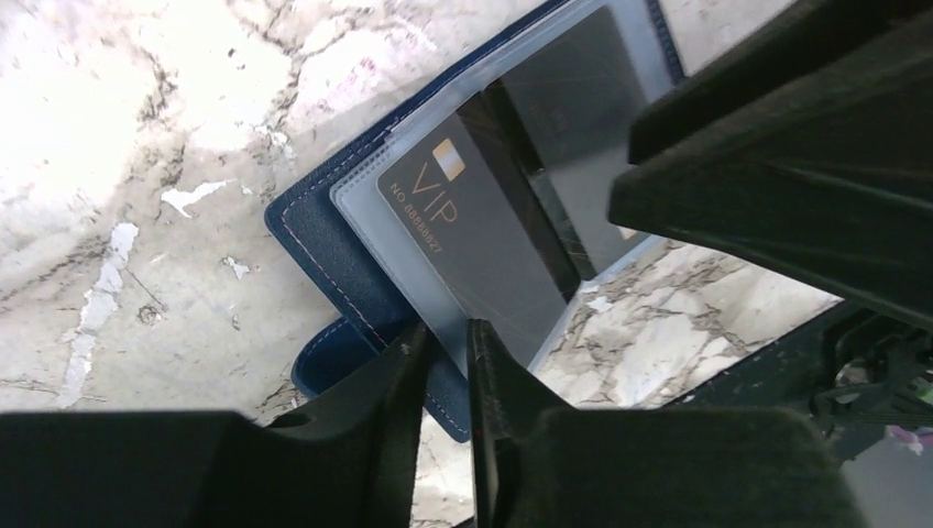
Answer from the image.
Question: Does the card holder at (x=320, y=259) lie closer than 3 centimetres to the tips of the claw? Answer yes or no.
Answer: No.

